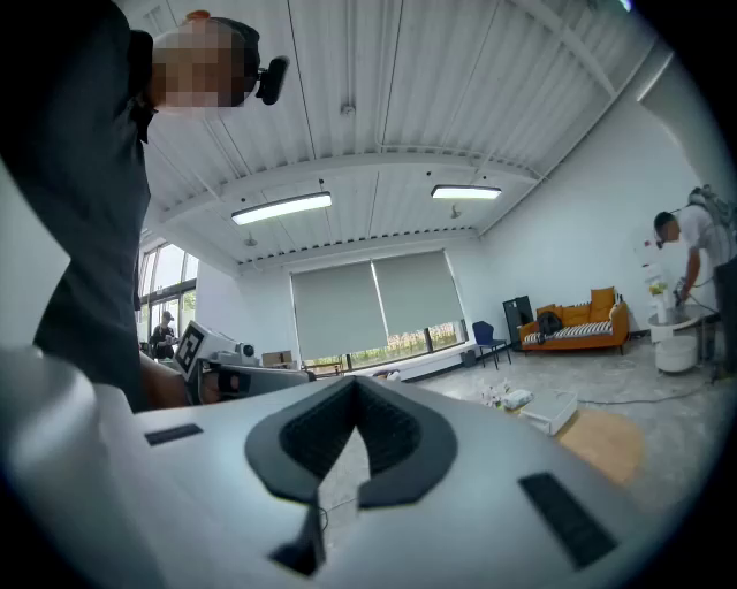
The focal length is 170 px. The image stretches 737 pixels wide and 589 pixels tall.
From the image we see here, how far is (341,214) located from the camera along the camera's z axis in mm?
2653

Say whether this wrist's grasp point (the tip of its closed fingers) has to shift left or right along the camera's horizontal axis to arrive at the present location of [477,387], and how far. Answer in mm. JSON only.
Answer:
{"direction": "right", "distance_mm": 1671}

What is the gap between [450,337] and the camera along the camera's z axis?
3566 millimetres

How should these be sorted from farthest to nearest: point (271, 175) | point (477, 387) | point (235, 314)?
point (235, 314)
point (477, 387)
point (271, 175)

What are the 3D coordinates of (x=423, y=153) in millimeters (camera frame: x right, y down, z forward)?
(717, -1645, 1699)

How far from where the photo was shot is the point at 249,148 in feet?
4.07

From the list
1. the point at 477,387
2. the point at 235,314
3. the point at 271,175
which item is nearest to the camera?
the point at 271,175

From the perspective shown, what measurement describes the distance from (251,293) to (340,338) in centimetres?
210.5

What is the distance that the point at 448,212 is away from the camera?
3.04 meters

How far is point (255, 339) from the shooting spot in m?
3.15

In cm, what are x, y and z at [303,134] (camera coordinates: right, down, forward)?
(-57.1, -150.9, 128.0)

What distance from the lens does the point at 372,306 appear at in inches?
140.84

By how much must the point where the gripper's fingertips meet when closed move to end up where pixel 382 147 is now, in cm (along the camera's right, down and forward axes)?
(22.5, -162.9, 148.2)

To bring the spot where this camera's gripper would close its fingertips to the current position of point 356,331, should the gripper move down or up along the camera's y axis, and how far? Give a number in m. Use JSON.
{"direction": "down", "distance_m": 0.767}

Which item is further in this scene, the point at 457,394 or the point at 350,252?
the point at 350,252

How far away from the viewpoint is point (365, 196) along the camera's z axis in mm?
2347

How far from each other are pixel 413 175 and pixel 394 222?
1129 millimetres

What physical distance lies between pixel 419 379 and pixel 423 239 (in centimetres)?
292.0

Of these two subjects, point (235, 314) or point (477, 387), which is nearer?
point (477, 387)

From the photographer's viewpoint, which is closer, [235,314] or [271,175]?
[271,175]

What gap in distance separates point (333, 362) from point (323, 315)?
0.96 metres

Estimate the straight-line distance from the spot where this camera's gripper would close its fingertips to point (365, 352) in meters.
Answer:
3.52

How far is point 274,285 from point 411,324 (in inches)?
117.62

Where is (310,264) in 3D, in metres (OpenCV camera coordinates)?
(-1.127, -0.581, 3.613)

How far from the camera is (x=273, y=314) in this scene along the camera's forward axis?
3.31 m

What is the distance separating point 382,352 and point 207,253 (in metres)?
3.73

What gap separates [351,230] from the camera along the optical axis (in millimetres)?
3173
